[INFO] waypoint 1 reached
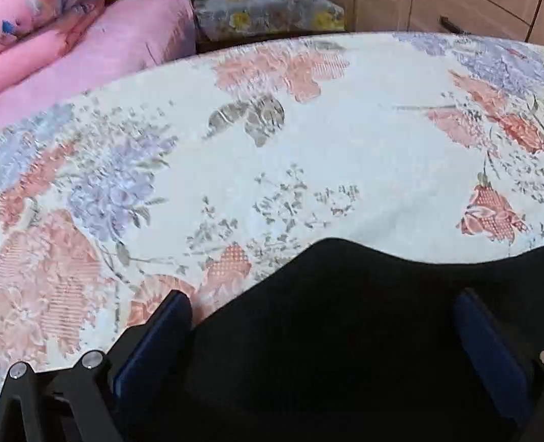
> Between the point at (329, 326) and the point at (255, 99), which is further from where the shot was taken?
The point at (255, 99)
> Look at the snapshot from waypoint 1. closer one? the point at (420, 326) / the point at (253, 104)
The point at (420, 326)
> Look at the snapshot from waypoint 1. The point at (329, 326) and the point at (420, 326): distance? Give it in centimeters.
Approximately 3.4 centimetres
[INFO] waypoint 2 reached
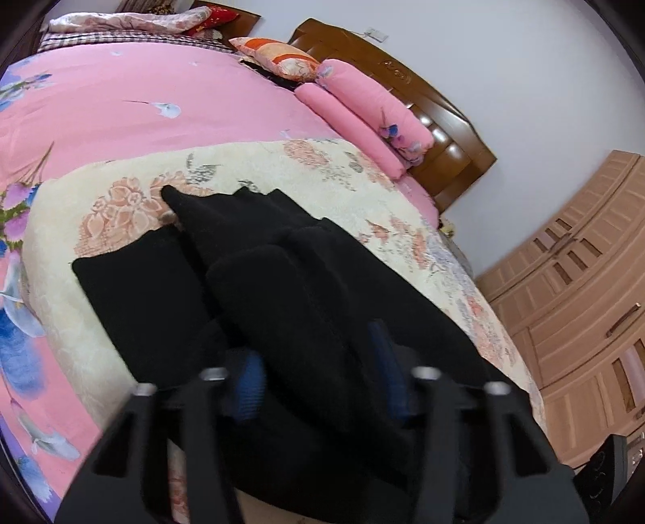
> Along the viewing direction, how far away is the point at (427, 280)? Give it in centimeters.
Approximately 36.1 centimetres
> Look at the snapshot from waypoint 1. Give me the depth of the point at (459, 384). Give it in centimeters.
Approximately 8.8 centimetres
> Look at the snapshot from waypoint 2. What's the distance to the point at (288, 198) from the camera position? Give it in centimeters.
Approximately 24.6 centimetres
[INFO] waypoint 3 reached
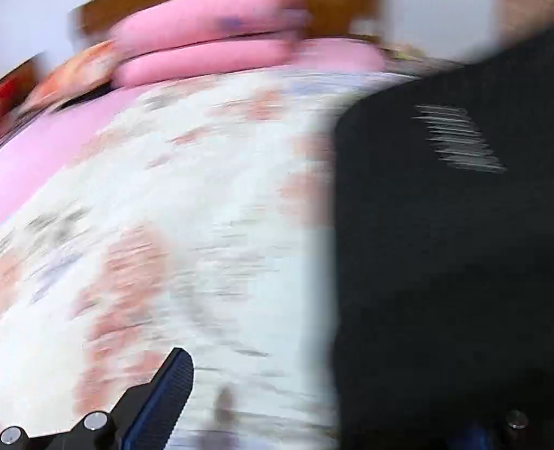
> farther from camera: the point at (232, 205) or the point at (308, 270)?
The point at (232, 205)
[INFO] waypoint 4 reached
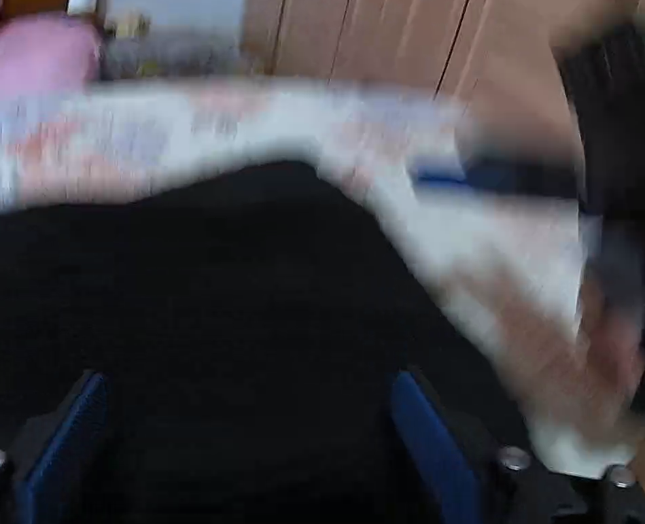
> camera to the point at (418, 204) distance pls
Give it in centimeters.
Approximately 40.5 centimetres
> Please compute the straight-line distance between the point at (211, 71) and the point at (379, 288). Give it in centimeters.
Approximately 130.7 centimetres
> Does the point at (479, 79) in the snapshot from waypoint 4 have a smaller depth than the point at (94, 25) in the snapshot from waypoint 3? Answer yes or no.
Yes
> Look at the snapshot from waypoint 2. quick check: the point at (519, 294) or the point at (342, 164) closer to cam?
The point at (342, 164)
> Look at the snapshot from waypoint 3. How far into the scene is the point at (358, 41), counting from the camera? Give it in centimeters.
Approximately 127.5 centimetres
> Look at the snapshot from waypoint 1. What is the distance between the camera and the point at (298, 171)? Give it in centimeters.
Approximately 17.0 centimetres
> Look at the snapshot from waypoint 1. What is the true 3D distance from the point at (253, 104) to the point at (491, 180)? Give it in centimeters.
Approximately 16.5 centimetres
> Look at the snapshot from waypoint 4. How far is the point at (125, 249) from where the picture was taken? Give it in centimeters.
Approximately 20.6 centimetres
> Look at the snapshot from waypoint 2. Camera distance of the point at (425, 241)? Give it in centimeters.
Approximately 45.5 centimetres
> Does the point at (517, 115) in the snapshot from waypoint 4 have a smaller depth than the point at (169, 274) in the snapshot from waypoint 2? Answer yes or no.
No
